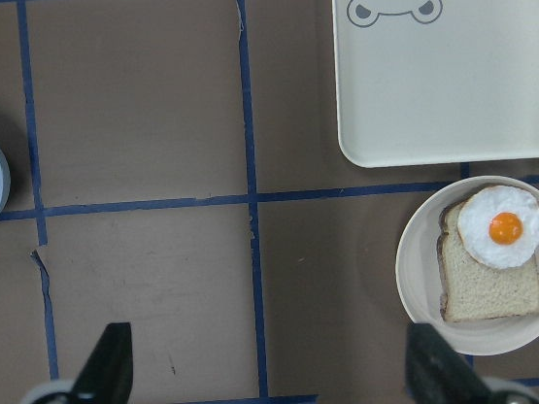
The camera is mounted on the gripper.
From the wrist camera's view, which side of the fried egg at (498, 218) faces away from the gripper: left or right?
right

Between saying the fried egg at (498, 218) is on the photo's right and saying it is on the photo's left, which is the mistake, the second or the first?
the second

